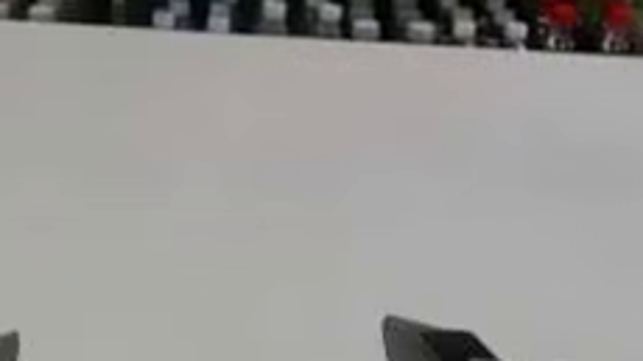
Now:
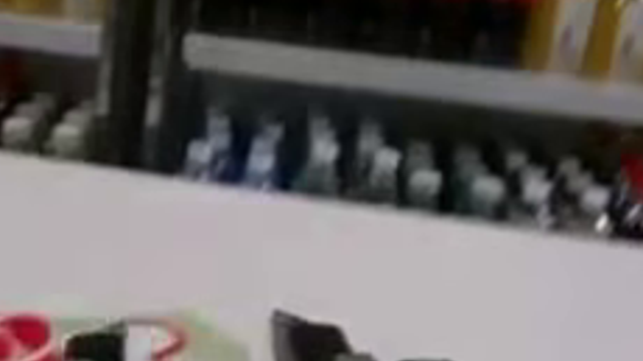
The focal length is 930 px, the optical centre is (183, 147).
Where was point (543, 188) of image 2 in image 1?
[472, 25]
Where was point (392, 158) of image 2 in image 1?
[336, 9]
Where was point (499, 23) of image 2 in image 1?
out of view
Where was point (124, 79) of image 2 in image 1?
out of view
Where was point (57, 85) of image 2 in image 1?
out of view
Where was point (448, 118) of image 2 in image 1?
out of view
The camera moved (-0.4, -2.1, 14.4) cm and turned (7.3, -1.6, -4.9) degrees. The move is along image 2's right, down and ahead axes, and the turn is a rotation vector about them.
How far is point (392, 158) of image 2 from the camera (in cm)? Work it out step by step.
In image 1: (336, 9)
Lens distortion: small
Without the rotation = (336, 9) rotated by (-7.3, 1.6, 4.9) degrees = (367, 143)
Shift in x = 367 − 392 = -25 px
Pixels from centre = 367 − 183 = 184 px
Depth = (focal length × move right − pixels from centre × move ahead) ÷ shift = (930 × (-0.4) − 184 × 14.4) ÷ (-25) = (-372 − 2649.6) ÷ (-25) = -3021.6 ÷ (-25) = 120.9 cm
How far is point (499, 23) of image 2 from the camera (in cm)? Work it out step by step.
In image 1: out of view, so can't triangulate
Depth by eye ≈ 116.2 cm
